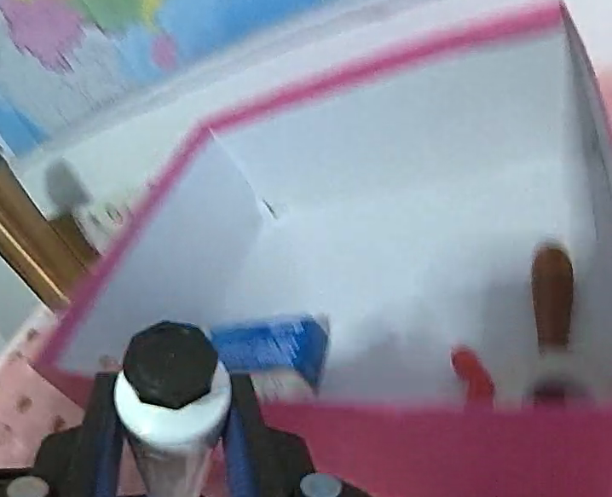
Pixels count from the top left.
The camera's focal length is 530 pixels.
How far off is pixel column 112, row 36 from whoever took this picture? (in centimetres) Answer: 42.4cm.
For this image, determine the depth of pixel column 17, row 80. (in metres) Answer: 0.514m.
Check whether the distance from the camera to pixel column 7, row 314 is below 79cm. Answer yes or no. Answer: No.
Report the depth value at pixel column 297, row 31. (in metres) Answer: 0.364m.
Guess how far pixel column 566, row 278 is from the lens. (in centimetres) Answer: 24.3cm.
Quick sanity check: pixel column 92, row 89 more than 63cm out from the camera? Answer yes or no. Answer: No.
